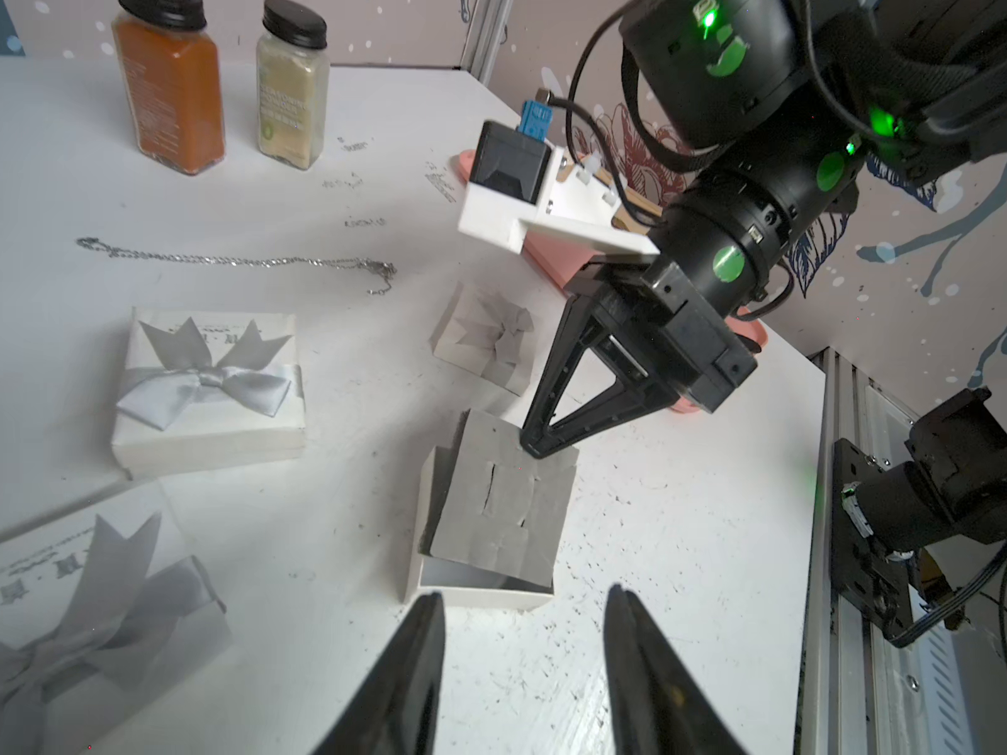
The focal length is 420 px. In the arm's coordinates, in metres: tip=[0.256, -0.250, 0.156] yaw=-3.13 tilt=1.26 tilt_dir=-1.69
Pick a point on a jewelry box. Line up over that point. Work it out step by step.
Jewelry box: at (478, 592)
Going straight down, the gripper lands at: (399, 706)
Offset right in the image ≈ 0.028 m
Offset up in the image ≈ 0.043 m
Image right, in the arm's axes = (cos(yaw), sin(yaw)) = (cos(-3.13), sin(-3.13)) = (-1.000, -0.012)
Image up, in the arm's axes = (-sin(yaw), cos(yaw)) = (0.012, -1.000)
Move = offset right * image right + offset up * image up = 0.028 * (-1.000, -0.012) + 0.043 * (0.012, -1.000) = (-0.027, -0.043) m
Target = tip + move = (0.256, -0.250) + (-0.027, -0.043) = (0.229, -0.293) m
Length of the move = sqrt((-0.027)^2 + (-0.043)^2) = 0.051 m
Lined up before moving (within 0.02 m)? 0.051 >= 0.02, so no
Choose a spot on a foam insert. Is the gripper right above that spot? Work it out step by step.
Foam insert: at (502, 504)
Going straight down, the gripper lands at: (399, 706)
Offset right in the image ≈ 0.027 m
Offset up in the image ≈ 0.071 m
Image right, in the arm's axes = (cos(yaw), sin(yaw)) = (cos(-3.13), sin(-3.13)) = (-1.000, -0.012)
Image up, in the arm's axes = (-sin(yaw), cos(yaw)) = (0.012, -1.000)
Move = offset right * image right + offset up * image up = 0.027 * (-1.000, -0.012) + 0.071 * (0.012, -1.000) = (-0.026, -0.071) m
Target = tip + move = (0.256, -0.250) + (-0.026, -0.071) = (0.230, -0.321) m
Length of the move = sqrt((-0.026)^2 + (-0.071)^2) = 0.076 m
Lined up (within 0.02 m)? 0.076 >= 0.02, so no
